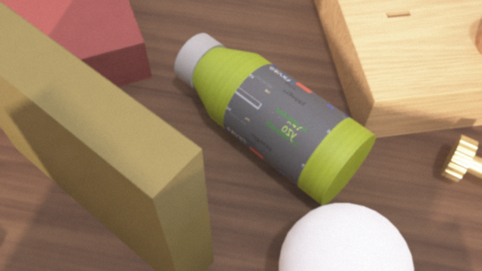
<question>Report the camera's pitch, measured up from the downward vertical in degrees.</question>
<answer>33°</answer>
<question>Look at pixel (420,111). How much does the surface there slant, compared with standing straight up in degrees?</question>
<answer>0°</answer>
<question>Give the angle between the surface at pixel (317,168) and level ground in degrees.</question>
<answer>51°</answer>
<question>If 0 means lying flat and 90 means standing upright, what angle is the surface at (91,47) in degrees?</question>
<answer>0°</answer>
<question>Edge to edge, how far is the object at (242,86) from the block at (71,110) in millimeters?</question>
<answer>52 mm</answer>
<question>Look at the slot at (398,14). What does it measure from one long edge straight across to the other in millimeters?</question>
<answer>4 mm</answer>
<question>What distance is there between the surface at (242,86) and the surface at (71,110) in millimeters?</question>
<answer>106 mm</answer>
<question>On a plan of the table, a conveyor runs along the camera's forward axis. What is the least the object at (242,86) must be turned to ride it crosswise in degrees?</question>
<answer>43°</answer>
